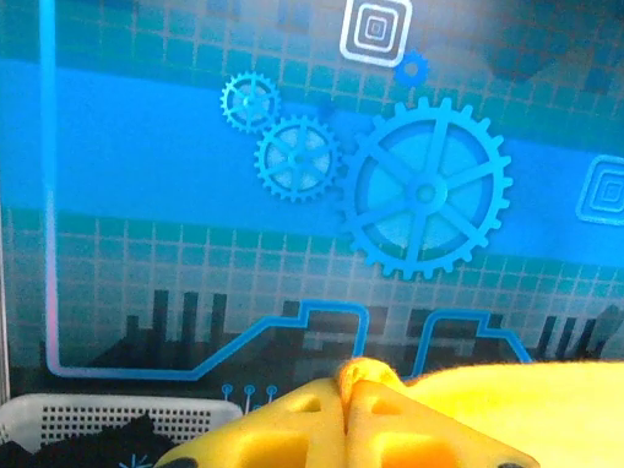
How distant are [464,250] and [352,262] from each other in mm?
187

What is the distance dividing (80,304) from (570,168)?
782 mm

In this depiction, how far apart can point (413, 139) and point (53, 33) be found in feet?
1.592

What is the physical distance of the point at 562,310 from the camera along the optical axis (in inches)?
32.83

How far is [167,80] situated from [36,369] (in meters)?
0.473

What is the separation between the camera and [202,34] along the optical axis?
61.3 centimetres

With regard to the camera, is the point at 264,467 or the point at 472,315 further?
the point at 472,315

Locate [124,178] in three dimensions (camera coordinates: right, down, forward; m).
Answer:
(-0.252, -0.075, 0.657)

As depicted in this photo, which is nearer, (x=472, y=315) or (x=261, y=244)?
(x=261, y=244)

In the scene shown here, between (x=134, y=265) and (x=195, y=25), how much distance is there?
0.340 meters

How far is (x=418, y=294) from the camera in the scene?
2.574 ft

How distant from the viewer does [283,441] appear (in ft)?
0.233

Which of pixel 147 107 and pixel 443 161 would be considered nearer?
pixel 147 107

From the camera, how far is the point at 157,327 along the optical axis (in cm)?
73.8

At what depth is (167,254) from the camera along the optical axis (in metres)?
0.702

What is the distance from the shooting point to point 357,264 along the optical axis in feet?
2.463

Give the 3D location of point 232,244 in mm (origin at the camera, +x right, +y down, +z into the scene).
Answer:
(-116, 15, 711)

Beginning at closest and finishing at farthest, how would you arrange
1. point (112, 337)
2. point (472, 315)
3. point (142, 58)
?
point (142, 58) → point (112, 337) → point (472, 315)

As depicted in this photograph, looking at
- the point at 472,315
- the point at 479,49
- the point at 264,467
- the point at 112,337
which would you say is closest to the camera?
the point at 264,467

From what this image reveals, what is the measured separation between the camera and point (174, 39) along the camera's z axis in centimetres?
61.0

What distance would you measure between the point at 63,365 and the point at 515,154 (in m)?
0.763

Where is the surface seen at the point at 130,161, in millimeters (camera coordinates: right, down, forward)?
(-242, -98, 651)

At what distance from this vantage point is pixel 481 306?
810 mm
